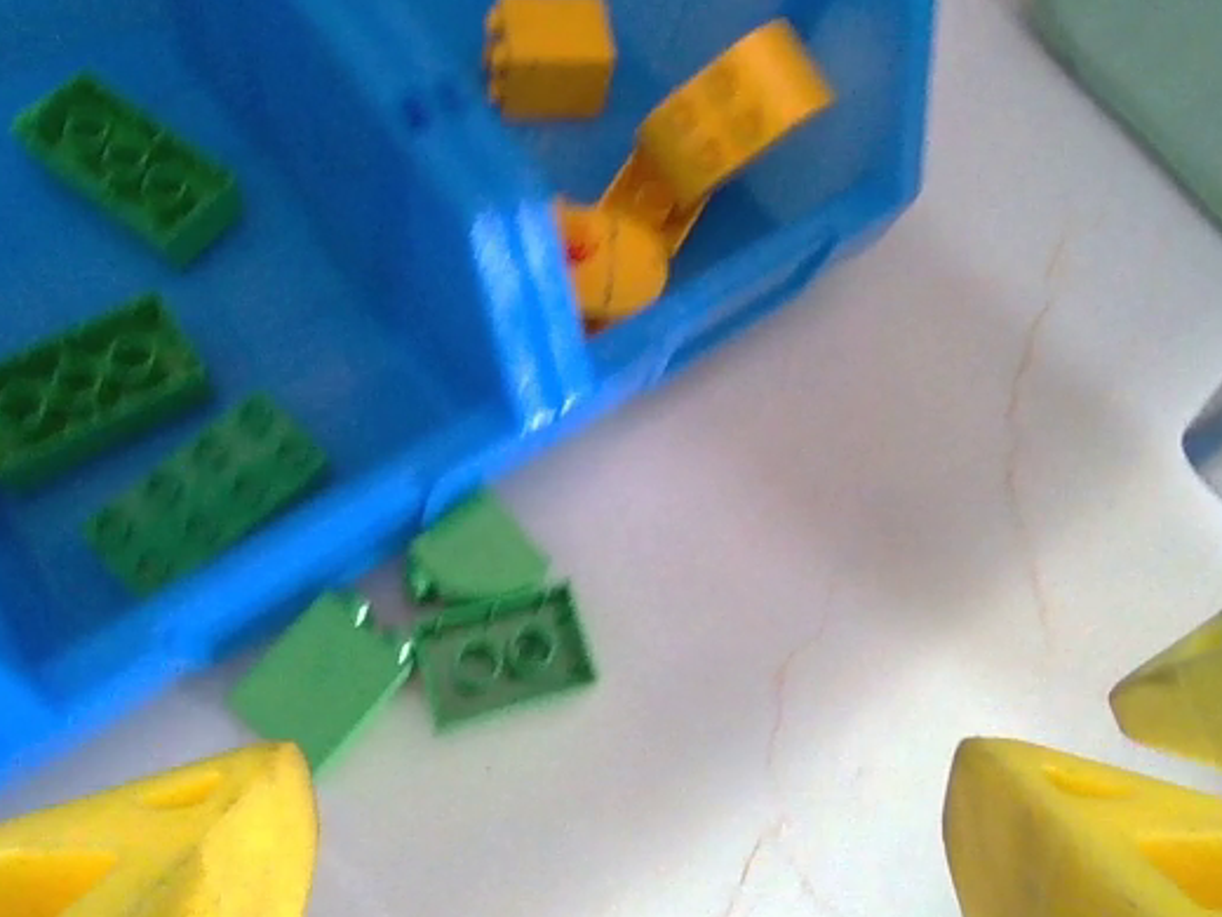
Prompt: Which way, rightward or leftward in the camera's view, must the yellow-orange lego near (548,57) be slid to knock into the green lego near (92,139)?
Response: Leftward.

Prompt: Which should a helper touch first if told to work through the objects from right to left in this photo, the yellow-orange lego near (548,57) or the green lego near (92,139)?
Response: The yellow-orange lego.

